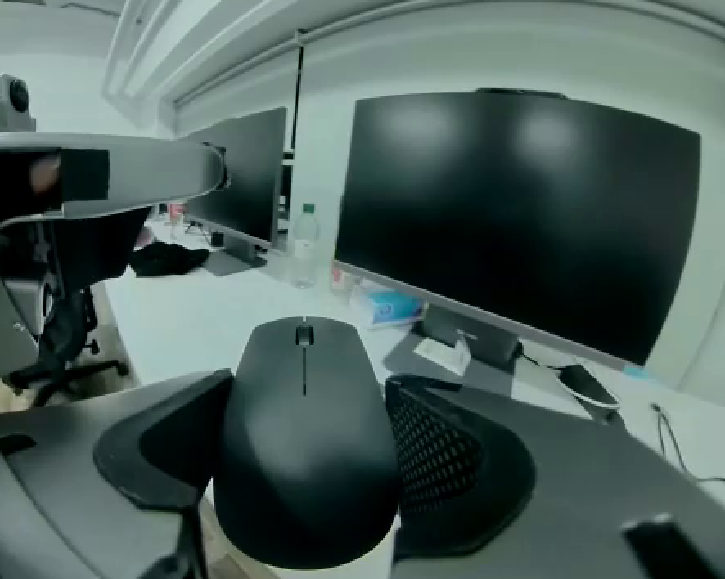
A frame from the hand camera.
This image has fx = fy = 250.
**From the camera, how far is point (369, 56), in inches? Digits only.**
28.0

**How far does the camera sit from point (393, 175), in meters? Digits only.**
0.371

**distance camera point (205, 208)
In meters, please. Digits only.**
0.648

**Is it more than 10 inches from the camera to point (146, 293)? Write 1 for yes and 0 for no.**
1

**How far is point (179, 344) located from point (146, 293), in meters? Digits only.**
0.233

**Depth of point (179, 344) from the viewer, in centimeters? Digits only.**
34.1

